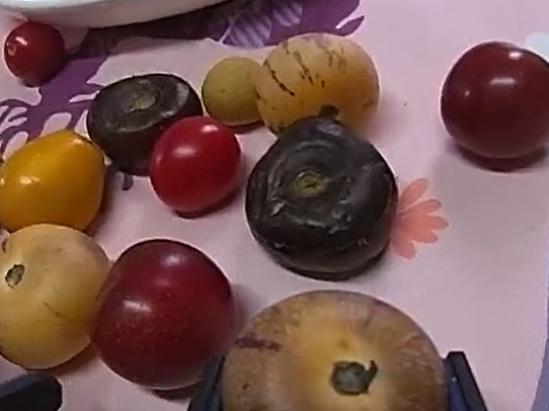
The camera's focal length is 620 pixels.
Question: If the arm must grab whichever item is horizontally nearer the left edge of the image, which does it take, the tan round fruit at (334, 382) or the red tomato at (193, 171)?
A. the red tomato
B. the tan round fruit
Answer: A

Question: If the image were mirrored left-to-right, which side would the red tomato at (193, 171) be on relative to the tan round fruit at (334, 382), right or left?
A. right
B. left
Answer: A

